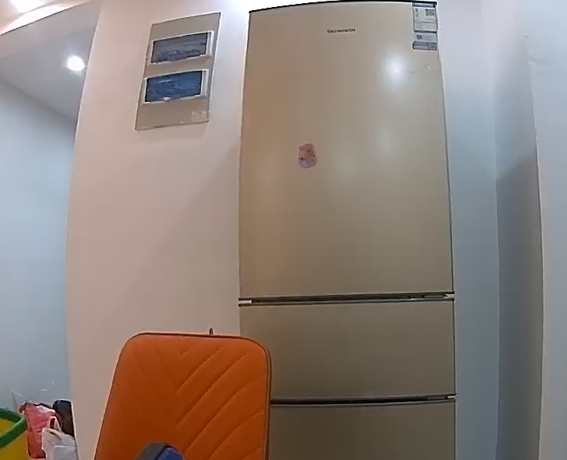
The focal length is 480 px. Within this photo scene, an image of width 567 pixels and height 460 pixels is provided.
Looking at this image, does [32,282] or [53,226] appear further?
[53,226]

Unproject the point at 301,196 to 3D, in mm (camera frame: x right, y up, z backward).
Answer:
(43, 82, -1172)

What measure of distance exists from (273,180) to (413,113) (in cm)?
38.8

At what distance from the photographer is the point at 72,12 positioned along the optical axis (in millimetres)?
2170

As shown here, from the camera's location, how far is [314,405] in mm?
1091

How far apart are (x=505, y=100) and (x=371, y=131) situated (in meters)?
0.614

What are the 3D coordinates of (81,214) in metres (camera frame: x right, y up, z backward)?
(-0.850, 0.090, -1.882)

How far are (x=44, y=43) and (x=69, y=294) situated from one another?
1589mm

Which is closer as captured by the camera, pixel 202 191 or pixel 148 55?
pixel 202 191

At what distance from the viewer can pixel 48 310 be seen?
3.325m

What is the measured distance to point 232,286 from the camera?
1.705 meters

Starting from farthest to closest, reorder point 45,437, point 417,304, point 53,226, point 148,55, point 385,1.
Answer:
1. point 53,226
2. point 45,437
3. point 148,55
4. point 385,1
5. point 417,304

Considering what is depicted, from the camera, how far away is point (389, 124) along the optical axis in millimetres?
1160

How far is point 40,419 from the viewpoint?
2.525 metres

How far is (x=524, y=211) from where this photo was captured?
4.145 feet

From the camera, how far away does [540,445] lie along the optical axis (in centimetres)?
102.8

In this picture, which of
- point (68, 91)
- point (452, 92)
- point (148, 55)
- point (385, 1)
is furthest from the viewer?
point (68, 91)

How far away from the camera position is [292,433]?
3.577 feet

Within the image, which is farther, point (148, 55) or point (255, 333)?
point (148, 55)

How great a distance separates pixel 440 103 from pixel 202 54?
3.625 ft

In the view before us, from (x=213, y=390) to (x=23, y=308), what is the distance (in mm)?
2984

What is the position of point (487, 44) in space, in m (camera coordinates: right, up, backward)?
(0.750, 0.758, -1.663)

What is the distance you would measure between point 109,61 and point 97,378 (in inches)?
52.84
